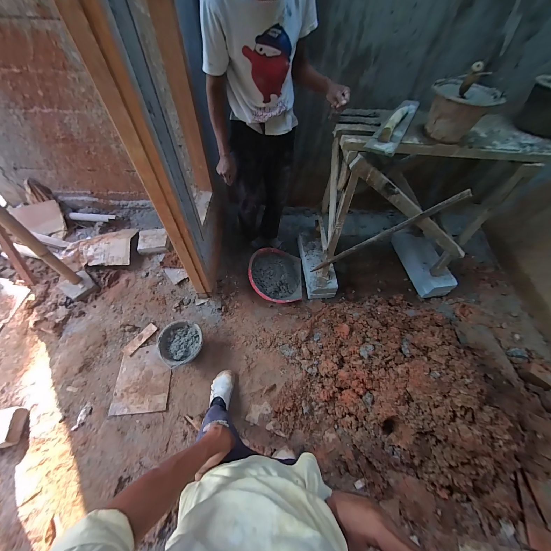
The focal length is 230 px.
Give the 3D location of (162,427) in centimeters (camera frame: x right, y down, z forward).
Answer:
(-58.8, 78.9, 121.6)

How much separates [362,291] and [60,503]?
1908 mm

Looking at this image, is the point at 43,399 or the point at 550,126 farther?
the point at 43,399

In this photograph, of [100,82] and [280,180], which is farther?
[280,180]

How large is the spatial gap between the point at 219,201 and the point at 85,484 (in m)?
1.62

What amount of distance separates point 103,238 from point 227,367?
1.30 m

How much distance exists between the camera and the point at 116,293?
1580 mm

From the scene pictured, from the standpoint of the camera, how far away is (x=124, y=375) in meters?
1.33

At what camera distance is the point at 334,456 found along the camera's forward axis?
115.8 centimetres

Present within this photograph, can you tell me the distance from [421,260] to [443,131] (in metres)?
1.02

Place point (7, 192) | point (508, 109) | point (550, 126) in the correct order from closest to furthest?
1. point (550, 126)
2. point (508, 109)
3. point (7, 192)

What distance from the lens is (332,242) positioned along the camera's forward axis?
136.6 centimetres

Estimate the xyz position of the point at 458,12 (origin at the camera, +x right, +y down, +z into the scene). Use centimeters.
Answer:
(86.5, -124.3, 110.8)

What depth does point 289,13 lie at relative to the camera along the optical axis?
849mm

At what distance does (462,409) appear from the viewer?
3.246ft

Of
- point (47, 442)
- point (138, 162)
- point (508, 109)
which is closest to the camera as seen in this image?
point (138, 162)

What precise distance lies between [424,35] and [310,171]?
0.88 metres

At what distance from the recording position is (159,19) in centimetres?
88.8

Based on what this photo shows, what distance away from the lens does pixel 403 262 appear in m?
1.84

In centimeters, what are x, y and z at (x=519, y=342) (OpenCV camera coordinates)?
(146.6, 40.5, 141.3)

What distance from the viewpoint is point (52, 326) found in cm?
138.2

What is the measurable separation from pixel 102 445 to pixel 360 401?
51.32 inches

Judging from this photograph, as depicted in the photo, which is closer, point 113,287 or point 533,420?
point 533,420
